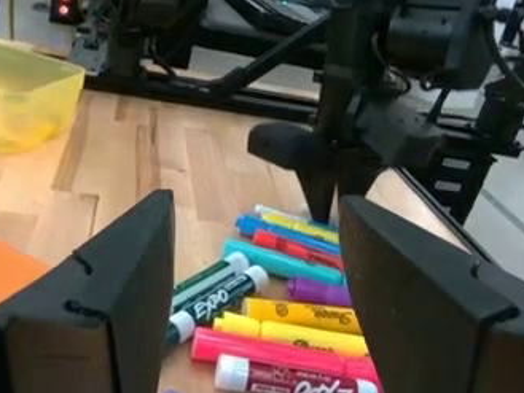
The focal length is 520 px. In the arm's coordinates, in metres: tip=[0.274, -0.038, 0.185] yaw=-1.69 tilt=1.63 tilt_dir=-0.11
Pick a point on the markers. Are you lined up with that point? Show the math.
Markers: pixel (320, 291)
Where the gripper would land if lowered straight down: below the image
Offset right in the image ≈ 0.100 m
Offset up in the image ≈ 0.223 m
Image right, in the arm's axes = (cos(yaw), sin(yaw)) = (cos(-1.69), sin(-1.69)) = (-0.119, -0.993)
Image up, in the arm's axes = (-sin(yaw), cos(yaw)) = (0.993, -0.119)
Move = offset right × image right + offset up × image up = 0.100 × (-0.119, -0.993) + 0.223 × (0.993, -0.119) = (0.210, -0.126) m
Target = tip + move = (0.274, -0.038) + (0.210, -0.126) = (0.484, -0.164) m
Distance to move = √(0.210² + (-0.126)²) = 0.245 m
Lined up (within 0.02 m)? 0.245 ≥ 0.02, so no
